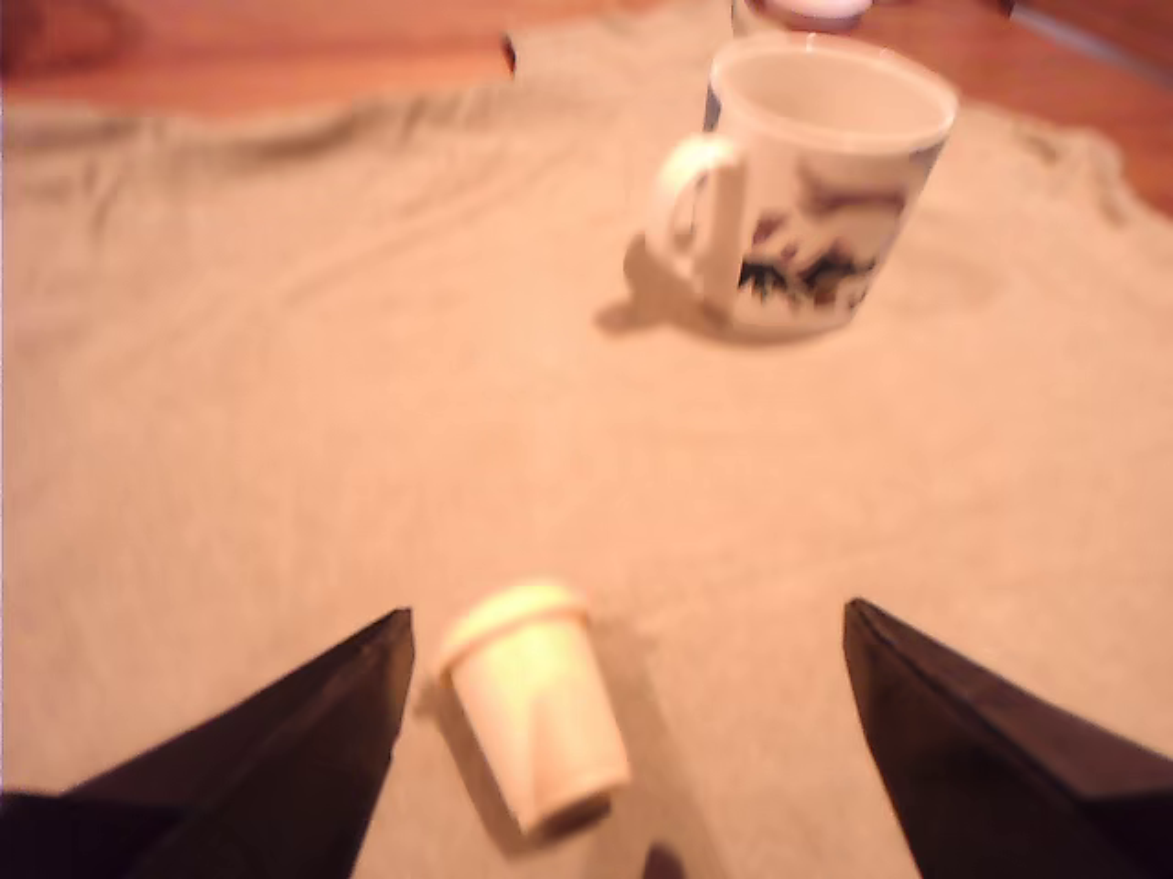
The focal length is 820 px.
Question: Let's figure out how wide the coffee cup is.
(A) 1.5 inches
(B) 6.1 inches
(C) 0.7 inches
(D) 3.0 inches
Answer: (D) 3.0 inches

Question: What's the camera depth reading for the coffee cup?
(A) 17.1 inches
(B) 10.2 inches
Answer: (B) 10.2 inches

Question: Please, the length of the coffee cup?
(A) 4.4 inches
(B) 2.5 inches
Answer: (A) 4.4 inches

